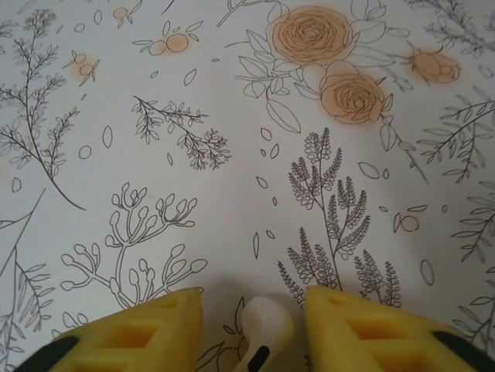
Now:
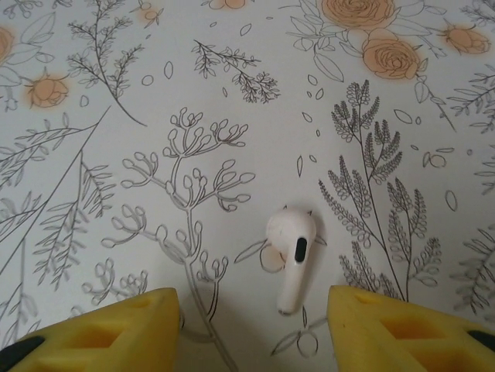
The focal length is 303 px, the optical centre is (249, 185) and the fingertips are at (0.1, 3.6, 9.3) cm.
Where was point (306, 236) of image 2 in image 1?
[269, 345]
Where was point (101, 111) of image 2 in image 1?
[36, 195]
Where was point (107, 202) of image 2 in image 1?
[46, 311]
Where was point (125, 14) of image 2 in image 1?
[58, 70]
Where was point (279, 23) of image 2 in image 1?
[227, 66]
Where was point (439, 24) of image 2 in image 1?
[403, 49]
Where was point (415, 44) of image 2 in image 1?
[378, 77]
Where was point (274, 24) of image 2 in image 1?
[221, 67]
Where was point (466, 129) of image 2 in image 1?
[440, 179]
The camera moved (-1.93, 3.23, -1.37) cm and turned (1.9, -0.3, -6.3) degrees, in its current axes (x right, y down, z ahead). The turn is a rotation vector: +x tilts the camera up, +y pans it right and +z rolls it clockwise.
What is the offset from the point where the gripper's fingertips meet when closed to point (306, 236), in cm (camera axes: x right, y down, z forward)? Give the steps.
Same point in image 1: (269, 345)
Lens distortion: small
Corrected for the turn = (269, 345) rotated by (-1.9, 0.3, 6.3) degrees = (252, 359)
Parallax in y = 359 - 236 = 123 px
Pixels from centre = 359 - 185 = 174 px
Depth = (focal length * move down - pixels from centre * move ahead) / parallax = (303 * 3.23 - 174 * (-1.37)) / 123 = (978.69 - (-238.38)) / 123 = 1217.07 / 123 = 9.9 cm
Right of the camera = (x - centre x) * depth / focal length = (306 - 249) * 9.9 / 303 = 1.9 cm
Down from the camera = (y - centre y) * depth / focal length = (236 - 185) * 9.9 / 303 = 1.7 cm
Offset = (right, down, depth) - fingertips = (1.9, 1.7, 9.9) - (0.1, 3.6, 9.3) = (1.8, -1.9, 0.6) cm
Between the fingers? maybe
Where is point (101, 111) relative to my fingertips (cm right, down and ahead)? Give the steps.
Same point in image 1: (36, 195)
Lens distortion: small
Corrected for the turn = (36, 195) rotated by (-1.9, 0.3, 6.3) degrees = (38, 182)
Parallax in y = 182 - 111 = 71 px
Pixels from centre = 182 - 185 = -3 px
Depth = (focal length * move down - pixels from centre * move ahead) / parallax = (303 * 3.23 - (-3) * (-1.37)) / 71 = (978.69 - 4.11) / 71 = 974.58 / 71 = 13.7 cm
Right of the camera = (x - centre x) * depth / focal length = (101 - 249) * 13.7 / 303 = -6.7 cm
Down from the camera = (y - centre y) * depth / focal length = (111 - 185) * 13.7 / 303 = -3.3 cm
Offset = (right, down, depth) - fingertips = (-6.7, -3.3, 13.7) - (0.1, 3.6, 9.3) = (-6.8, -6.9, 4.4) cm
Between the fingers? no
